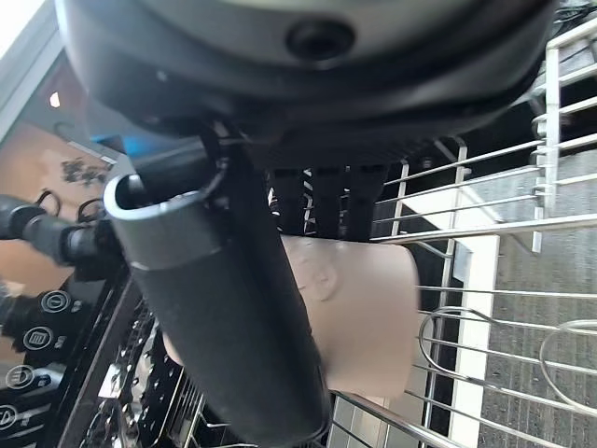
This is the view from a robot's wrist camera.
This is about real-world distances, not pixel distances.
the spot at pixel x=546, y=45–the spot at pixel x=407, y=259 distance	0.06 m.
closer to camera (the spot at pixel x=407, y=259 vs the spot at pixel x=546, y=45)	The spot at pixel x=546, y=45.
the spot at pixel x=312, y=377 camera distance	0.08 m.
